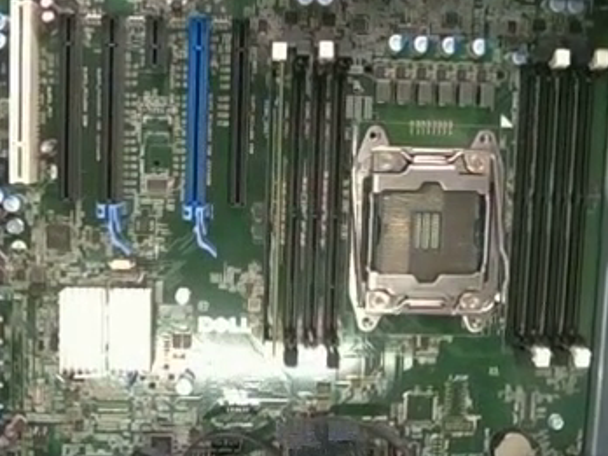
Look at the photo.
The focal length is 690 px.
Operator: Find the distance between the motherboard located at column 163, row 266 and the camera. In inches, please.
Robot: 13.5
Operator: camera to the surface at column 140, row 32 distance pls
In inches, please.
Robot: 12.8
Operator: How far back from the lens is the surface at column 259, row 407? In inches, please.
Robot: 14.1
